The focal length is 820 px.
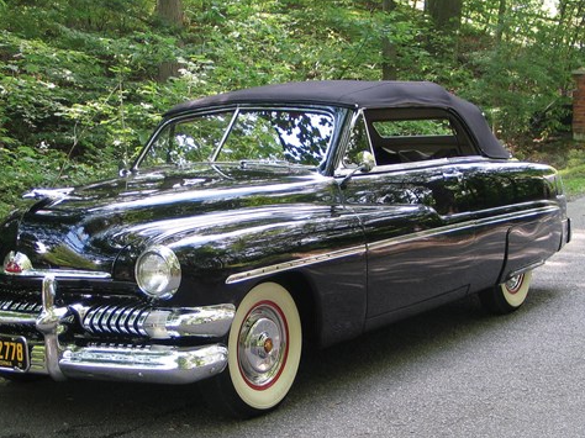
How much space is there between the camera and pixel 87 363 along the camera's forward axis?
3592 mm

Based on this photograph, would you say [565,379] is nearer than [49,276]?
No

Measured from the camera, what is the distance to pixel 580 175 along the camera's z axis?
46.1 feet

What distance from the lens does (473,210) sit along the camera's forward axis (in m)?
5.65

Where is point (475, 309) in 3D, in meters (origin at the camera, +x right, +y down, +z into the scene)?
(1.45, 0.72, 6.55)

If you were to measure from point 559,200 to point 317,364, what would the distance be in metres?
2.89

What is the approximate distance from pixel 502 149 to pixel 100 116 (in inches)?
303

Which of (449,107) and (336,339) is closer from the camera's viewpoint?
(336,339)

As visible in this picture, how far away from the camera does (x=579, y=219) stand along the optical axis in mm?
10206

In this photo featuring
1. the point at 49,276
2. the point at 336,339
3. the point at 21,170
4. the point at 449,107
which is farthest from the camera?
the point at 21,170

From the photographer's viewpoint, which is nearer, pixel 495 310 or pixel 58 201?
pixel 58 201

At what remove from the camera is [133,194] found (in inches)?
175

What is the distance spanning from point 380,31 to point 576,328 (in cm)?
819

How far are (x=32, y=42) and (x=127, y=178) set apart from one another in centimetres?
586

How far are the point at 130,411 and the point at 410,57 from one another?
1170cm

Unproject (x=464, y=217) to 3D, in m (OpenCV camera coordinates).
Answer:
(1.15, -0.01, 5.54)

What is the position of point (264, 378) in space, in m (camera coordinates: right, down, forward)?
(-0.14, 0.81, 4.13)

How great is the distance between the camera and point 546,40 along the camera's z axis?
656 inches

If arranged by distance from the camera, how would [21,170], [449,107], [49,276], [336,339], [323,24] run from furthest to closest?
[323,24]
[21,170]
[449,107]
[336,339]
[49,276]

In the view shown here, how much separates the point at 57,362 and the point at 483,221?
3216 mm

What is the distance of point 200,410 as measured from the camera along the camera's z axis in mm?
4209

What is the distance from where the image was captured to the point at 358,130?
509 centimetres

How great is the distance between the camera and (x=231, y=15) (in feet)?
44.1
